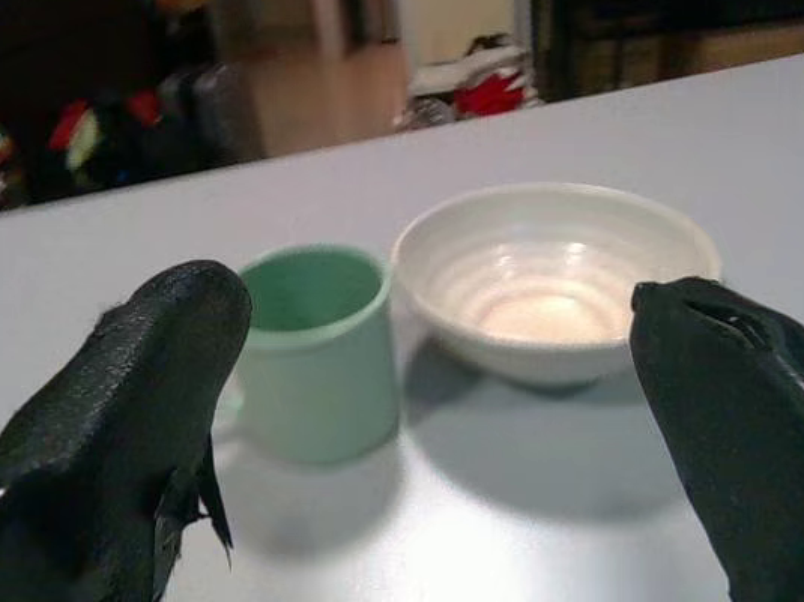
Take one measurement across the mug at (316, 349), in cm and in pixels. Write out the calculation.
True span: about 10.8 cm
Endpoints: (313, 245), (320, 465)
Span in the image = sqrt((320 - 313)^2 + (465 - 245)^2) = 220 px
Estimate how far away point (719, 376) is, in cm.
7.7
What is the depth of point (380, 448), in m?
0.295
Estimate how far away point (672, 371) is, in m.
0.088
